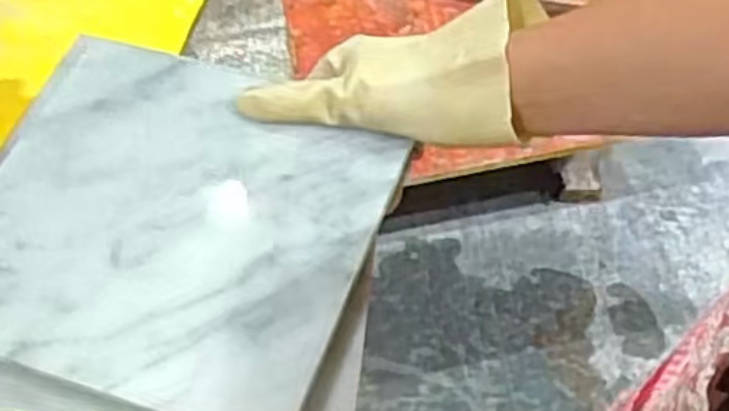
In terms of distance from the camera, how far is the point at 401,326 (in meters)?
1.328

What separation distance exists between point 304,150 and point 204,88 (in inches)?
2.78

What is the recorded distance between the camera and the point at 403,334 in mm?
1324

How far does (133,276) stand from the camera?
0.447 meters

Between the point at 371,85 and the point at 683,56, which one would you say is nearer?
the point at 683,56

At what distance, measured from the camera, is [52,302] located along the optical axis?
43.8 cm

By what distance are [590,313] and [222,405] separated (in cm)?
103.1

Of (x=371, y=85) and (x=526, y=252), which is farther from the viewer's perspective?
(x=526, y=252)

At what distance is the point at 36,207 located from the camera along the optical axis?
466 millimetres

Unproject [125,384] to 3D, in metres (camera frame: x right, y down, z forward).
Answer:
(-0.107, 0.080, 0.412)

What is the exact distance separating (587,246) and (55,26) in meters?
1.005

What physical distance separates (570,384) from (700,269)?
0.989 ft

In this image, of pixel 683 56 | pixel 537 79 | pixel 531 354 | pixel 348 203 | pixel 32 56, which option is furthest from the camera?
pixel 531 354

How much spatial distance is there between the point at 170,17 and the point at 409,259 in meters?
0.852

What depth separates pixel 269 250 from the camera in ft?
1.487

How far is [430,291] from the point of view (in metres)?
1.369

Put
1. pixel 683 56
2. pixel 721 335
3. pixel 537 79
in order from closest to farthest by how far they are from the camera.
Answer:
pixel 721 335 → pixel 683 56 → pixel 537 79

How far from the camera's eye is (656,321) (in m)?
1.347

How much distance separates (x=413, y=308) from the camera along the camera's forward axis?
1349mm

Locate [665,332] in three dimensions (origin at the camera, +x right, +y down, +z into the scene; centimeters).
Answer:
(43.3, 18.4, 133.1)

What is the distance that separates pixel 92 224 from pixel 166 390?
10.2 centimetres

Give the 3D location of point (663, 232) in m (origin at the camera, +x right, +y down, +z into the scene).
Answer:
(0.461, 0.041, 1.426)

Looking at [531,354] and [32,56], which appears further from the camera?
[531,354]
